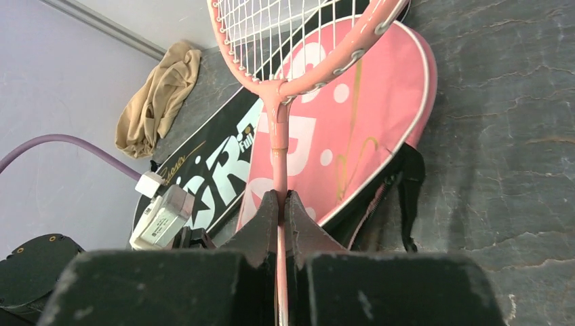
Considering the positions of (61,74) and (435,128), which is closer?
(435,128)

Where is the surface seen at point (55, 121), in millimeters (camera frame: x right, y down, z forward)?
(-535, -99, 675)

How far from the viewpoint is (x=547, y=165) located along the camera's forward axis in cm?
23.3

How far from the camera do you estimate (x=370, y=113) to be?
10.88 inches

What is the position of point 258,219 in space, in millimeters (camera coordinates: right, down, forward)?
(-10, 19, 103)

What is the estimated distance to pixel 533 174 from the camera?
237mm

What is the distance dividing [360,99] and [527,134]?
0.144 meters

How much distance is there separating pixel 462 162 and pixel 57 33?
838 millimetres

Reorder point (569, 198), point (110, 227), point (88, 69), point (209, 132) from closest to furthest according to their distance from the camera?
point (569, 198) < point (209, 132) < point (88, 69) < point (110, 227)

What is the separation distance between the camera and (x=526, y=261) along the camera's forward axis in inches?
8.97

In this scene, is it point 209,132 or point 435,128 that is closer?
point 435,128

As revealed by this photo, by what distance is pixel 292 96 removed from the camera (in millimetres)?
119

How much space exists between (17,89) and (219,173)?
1.685 ft

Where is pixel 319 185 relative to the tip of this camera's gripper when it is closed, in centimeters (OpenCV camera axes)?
(3.7, 0.5, 15.9)

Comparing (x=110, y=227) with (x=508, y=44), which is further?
(x=110, y=227)

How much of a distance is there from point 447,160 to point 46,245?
0.354 m

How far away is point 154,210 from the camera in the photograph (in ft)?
0.791

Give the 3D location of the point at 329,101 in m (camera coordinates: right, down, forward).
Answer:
(0.048, -0.070, 0.328)

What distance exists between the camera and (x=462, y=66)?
0.294m

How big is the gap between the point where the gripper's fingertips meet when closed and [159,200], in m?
0.145

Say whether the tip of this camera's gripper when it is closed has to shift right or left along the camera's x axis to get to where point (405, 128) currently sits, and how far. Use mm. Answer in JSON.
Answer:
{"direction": "right", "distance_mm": 97}

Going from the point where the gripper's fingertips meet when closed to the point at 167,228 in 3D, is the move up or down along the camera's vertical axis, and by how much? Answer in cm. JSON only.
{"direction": "down", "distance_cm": 3.7}

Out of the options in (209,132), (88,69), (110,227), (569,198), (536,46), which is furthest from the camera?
(110,227)

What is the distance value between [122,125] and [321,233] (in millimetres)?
762

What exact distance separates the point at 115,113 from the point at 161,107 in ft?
0.516

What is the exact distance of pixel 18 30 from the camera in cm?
61.6

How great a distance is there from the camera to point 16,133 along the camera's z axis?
0.630 m
